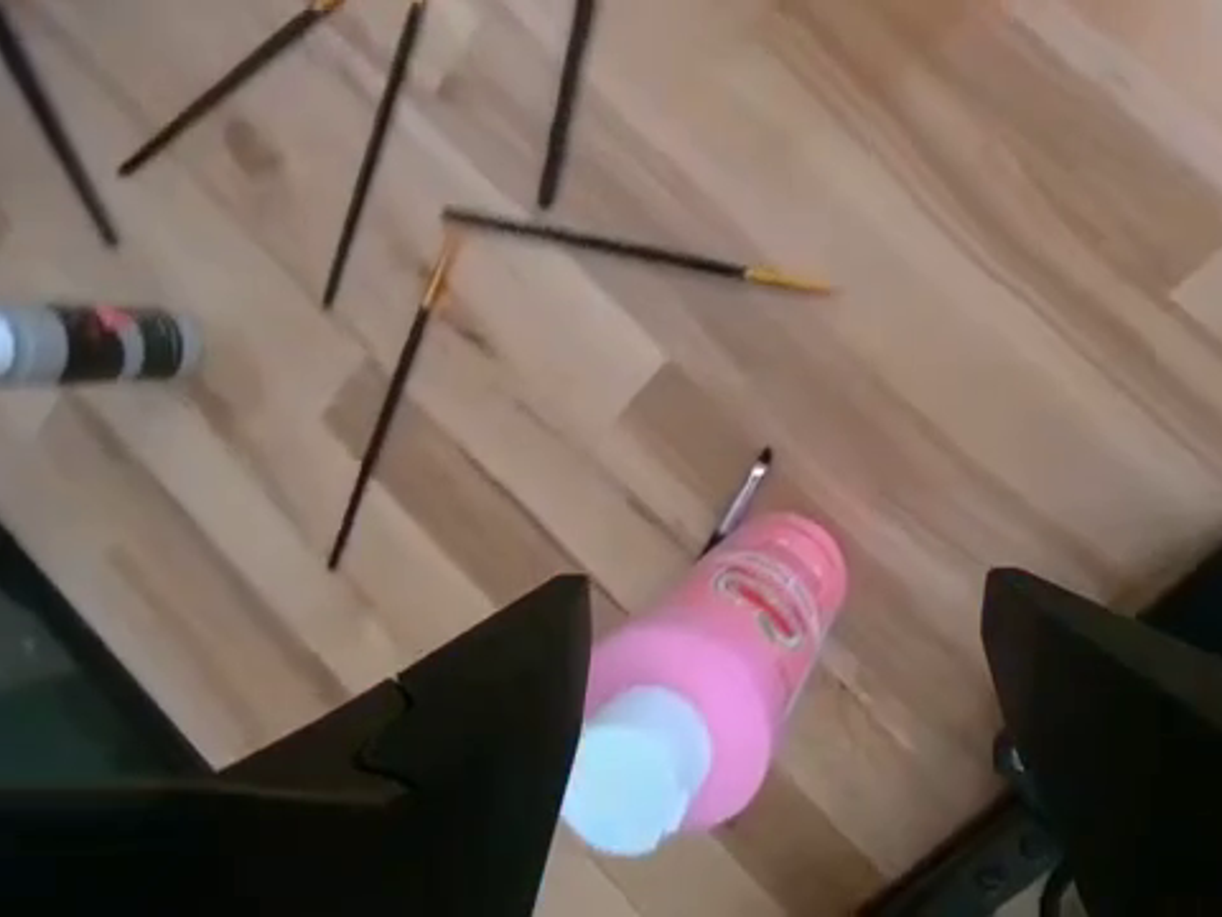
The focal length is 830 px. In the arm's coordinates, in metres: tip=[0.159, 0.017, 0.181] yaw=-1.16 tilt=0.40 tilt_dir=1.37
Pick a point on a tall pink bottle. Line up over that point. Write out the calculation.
Tall pink bottle: pixel (698, 673)
Spot straight below the gripper: (934, 443)
Error right in the image ≈ -0.034 m
Error up in the image ≈ -0.035 m
Image right, in the arm's axes = (cos(yaw), sin(yaw)) = (cos(-1.16), sin(-1.16)) = (0.399, -0.917)
Image up, in the arm's axes = (-sin(yaw), cos(yaw)) = (0.917, 0.399)
Move = error right * image right + error up * image up = -0.034 * (0.399, -0.917) + (-0.035) * (0.917, 0.399) = (-0.046, 0.017) m
New position = tip + move = (0.159, 0.017) + (-0.046, 0.017) = (0.113, 0.034) m
Length of the move = sqrt((-0.046)^2 + 0.017^2) = 0.049 m
Already lined up (within 0.02 m)? 0.049 >= 0.02, so no
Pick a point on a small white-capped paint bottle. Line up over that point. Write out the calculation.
Small white-capped paint bottle: pixel (36, 345)
Spot straight below the gripper: (934, 443)
Error right in the image ≈ -0.320 m
Error up in the image ≈ 0.031 m
Image right, in the arm's axes = (cos(yaw), sin(yaw)) = (cos(-1.16), sin(-1.16)) = (0.399, -0.917)
Image up, in the arm's axes = (-sin(yaw), cos(yaw)) = (0.917, 0.399)
Move = error right * image right + error up * image up = -0.320 * (0.399, -0.917) + 0.031 * (0.917, 0.399) = (-0.099, 0.306) m
New position = tip + move = (0.159, 0.017) + (-0.099, 0.306) = (0.060, 0.323) m
Length of the move = sqrt((-0.099)^2 + 0.306^2) = 0.322 m
Already lined up (within 0.02 m)? 0.322 >= 0.02, so no
